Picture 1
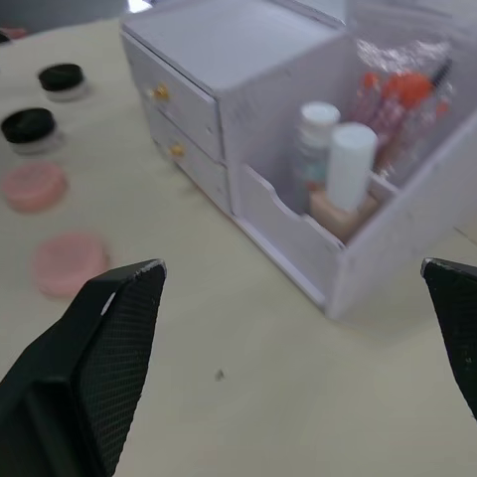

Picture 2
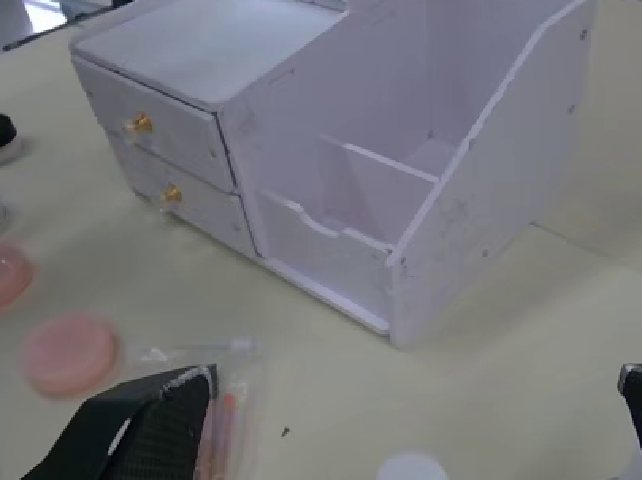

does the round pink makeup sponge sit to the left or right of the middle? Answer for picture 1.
left

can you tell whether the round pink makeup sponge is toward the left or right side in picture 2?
left

